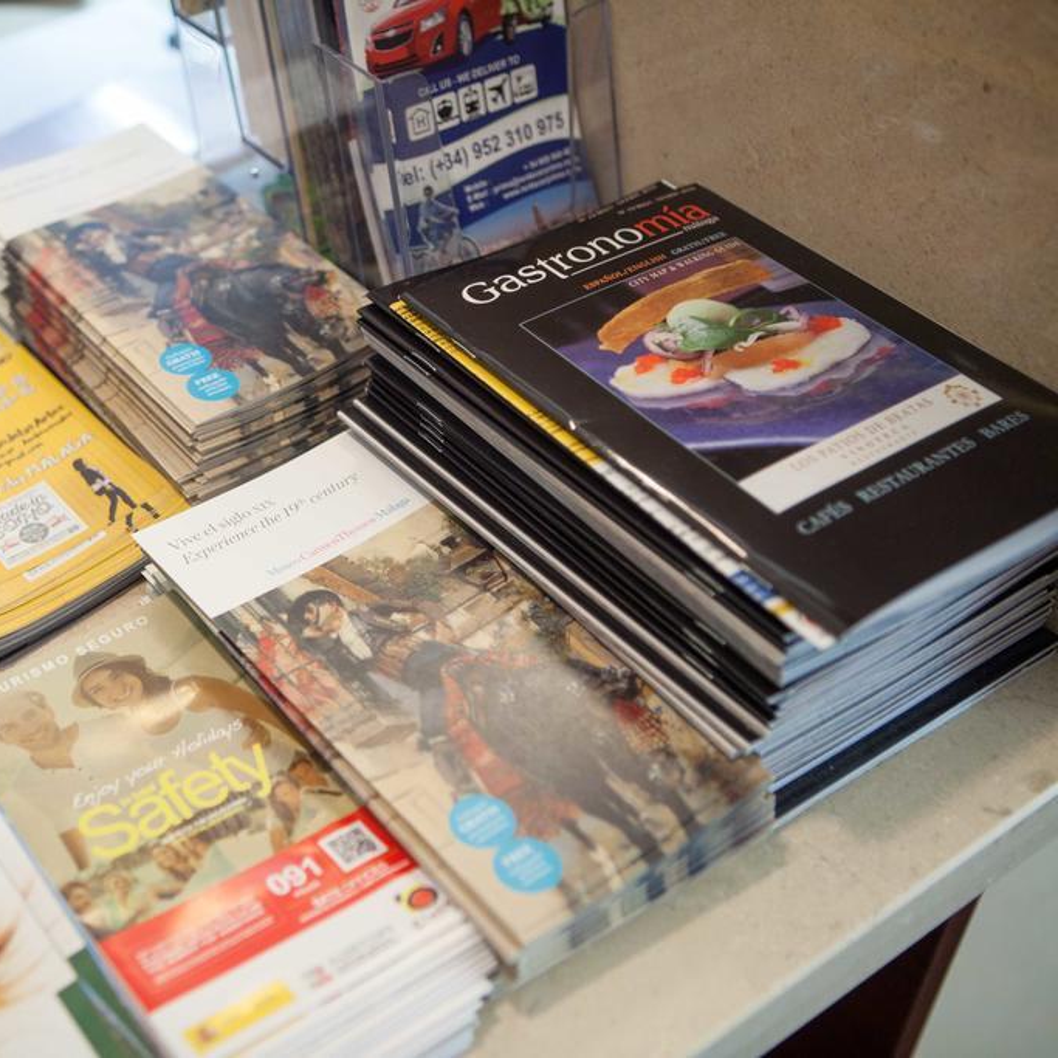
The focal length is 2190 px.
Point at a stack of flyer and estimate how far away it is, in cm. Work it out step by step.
Location: (457, 702)
Edge pixels: (219, 498), (671, 882)
Apparent size = sqrt((671 - 219)**2 + (882 - 498)**2) = 593 px
Physical size ~ 19.7 cm
Distance = focal length * physical size / apparent size = 2190 * 19.7 / 593 = 72.8 cm
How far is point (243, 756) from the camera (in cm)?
73.6
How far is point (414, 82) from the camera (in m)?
0.847
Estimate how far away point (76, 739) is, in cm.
74.3
